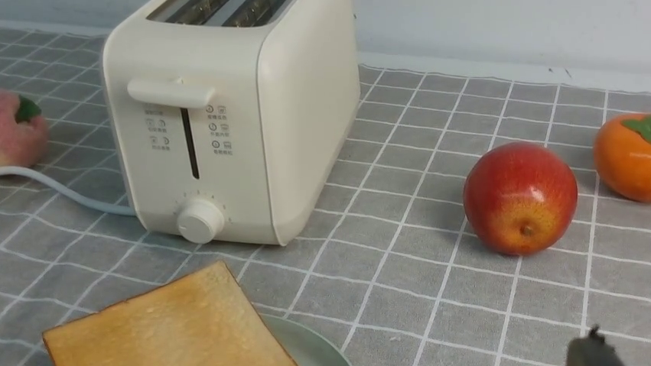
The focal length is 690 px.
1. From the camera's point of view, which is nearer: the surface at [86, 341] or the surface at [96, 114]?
surface at [86, 341]
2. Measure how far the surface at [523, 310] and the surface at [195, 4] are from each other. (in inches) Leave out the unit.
12.8
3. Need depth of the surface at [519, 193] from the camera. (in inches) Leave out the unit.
18.4
